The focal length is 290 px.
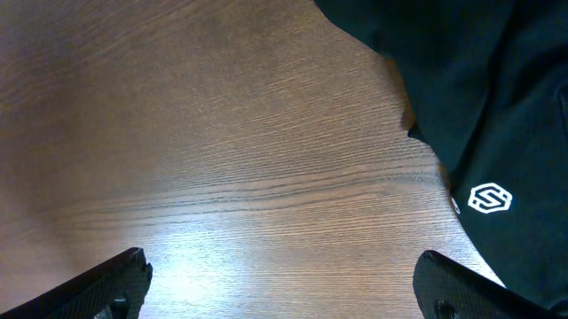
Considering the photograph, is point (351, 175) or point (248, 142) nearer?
point (351, 175)

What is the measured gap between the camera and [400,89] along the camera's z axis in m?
0.20

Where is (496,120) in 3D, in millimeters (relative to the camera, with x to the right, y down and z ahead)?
(120, -22, 159)

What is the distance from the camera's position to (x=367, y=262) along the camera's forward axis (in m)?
0.25

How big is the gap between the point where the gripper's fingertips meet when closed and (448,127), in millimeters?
136

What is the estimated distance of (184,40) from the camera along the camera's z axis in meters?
0.24

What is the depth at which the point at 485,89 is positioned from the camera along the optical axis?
0.16 meters

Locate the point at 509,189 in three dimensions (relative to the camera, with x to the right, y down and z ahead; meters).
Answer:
(0.138, 0.018, 0.173)

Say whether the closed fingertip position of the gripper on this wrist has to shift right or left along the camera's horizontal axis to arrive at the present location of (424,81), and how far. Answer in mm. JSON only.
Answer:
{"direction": "right", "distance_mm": 80}

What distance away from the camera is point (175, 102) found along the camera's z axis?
0.26 meters

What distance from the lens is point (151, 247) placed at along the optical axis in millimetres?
331

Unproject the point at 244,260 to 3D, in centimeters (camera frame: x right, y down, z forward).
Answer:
(-3.7, 10.3, 29.1)

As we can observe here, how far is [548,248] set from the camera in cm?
17.8

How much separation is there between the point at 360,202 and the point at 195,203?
0.527 ft

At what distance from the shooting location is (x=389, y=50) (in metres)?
0.16

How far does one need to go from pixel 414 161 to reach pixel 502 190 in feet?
0.18

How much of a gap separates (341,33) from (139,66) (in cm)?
18.1

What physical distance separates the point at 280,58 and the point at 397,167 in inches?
4.73

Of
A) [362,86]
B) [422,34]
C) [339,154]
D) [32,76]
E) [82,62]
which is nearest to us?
[422,34]

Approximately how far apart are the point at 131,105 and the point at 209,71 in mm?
95

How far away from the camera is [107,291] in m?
0.07

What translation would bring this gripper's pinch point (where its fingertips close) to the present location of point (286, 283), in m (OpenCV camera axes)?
(0.005, 0.089, 0.189)

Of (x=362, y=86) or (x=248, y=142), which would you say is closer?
(x=362, y=86)

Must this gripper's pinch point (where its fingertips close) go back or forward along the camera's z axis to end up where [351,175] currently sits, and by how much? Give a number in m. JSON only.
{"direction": "forward", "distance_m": 0.133}

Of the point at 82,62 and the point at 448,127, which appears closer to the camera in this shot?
the point at 448,127

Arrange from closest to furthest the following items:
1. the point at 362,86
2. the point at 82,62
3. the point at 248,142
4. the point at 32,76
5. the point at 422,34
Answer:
the point at 422,34 < the point at 362,86 < the point at 248,142 < the point at 82,62 < the point at 32,76

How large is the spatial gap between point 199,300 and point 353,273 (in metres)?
0.19
